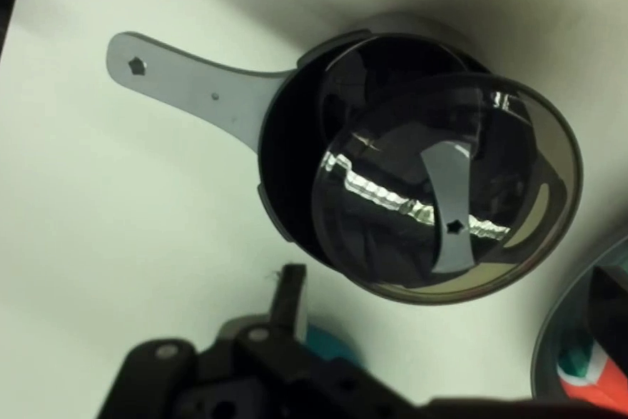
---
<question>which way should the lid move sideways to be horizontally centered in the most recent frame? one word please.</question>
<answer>Left</answer>
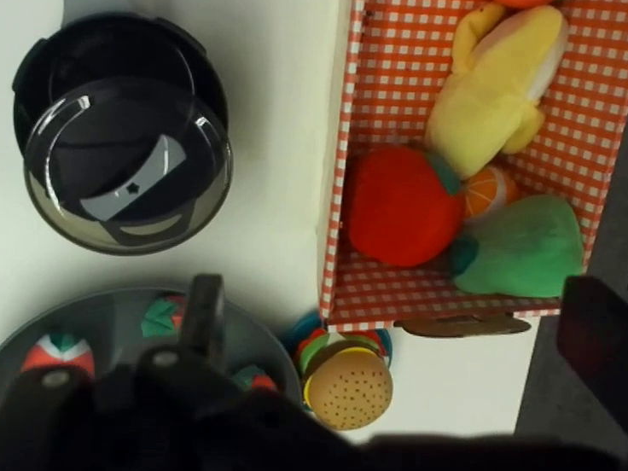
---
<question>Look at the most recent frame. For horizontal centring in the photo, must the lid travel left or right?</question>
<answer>Right</answer>
